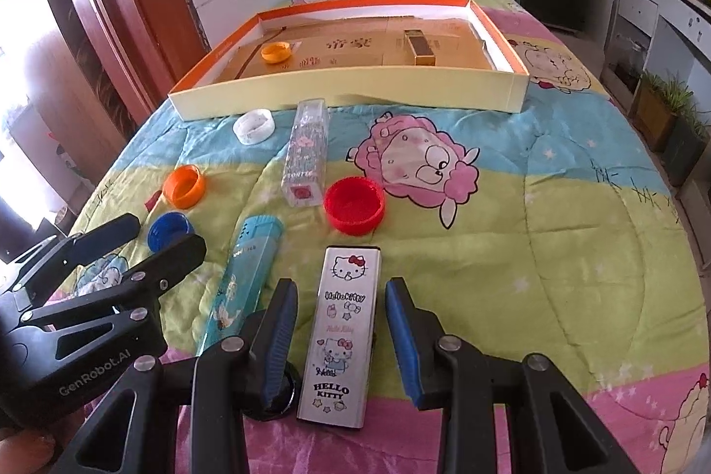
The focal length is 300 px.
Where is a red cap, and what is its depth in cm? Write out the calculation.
Position in the image: (354, 204)
Edges: (354, 176), (354, 236)
Span in pixels = 236 − 176 = 60 px
Actual span ≈ 3.2 cm
Distance from the camera = focal length × actual span / span in pixels = 300 × 3.2 / 60 = 16.0 cm
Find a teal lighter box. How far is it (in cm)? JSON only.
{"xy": [244, 273], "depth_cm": 13.4}
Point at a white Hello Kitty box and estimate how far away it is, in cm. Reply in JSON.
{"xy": [342, 327], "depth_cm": 11.2}
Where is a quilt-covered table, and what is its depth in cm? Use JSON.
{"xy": [566, 209], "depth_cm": 13.6}
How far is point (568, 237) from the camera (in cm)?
12.6
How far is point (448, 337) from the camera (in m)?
0.079
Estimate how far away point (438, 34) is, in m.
0.278
